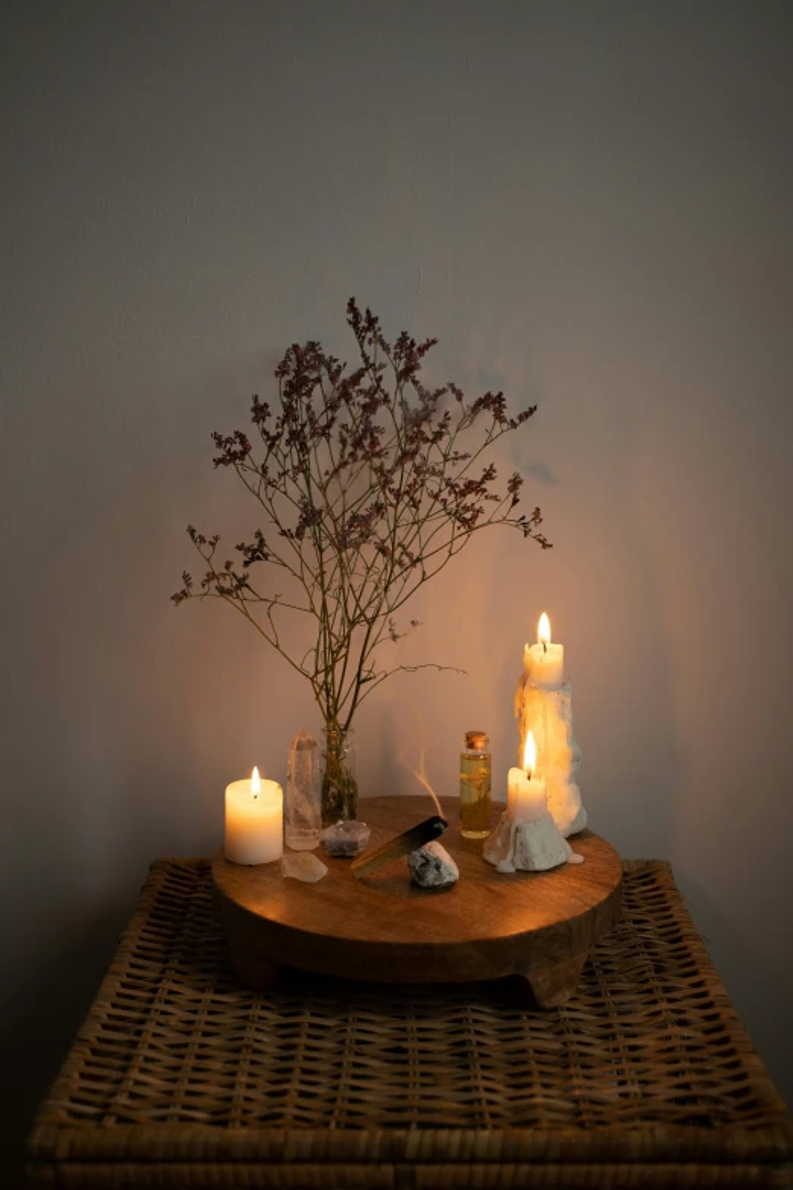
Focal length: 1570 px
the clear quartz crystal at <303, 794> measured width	2.6 cm.
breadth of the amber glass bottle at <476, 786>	2.2 cm.
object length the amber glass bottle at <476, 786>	8.0 cm.
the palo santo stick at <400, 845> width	1.3 cm.
